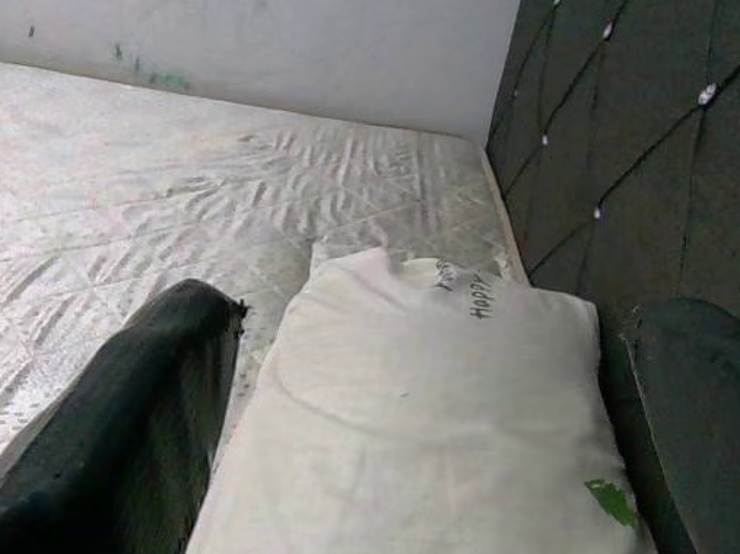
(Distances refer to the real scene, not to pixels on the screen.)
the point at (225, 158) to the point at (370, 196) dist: 10.6 in.
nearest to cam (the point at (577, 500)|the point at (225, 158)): The point at (577, 500).
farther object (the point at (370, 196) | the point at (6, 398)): The point at (370, 196).
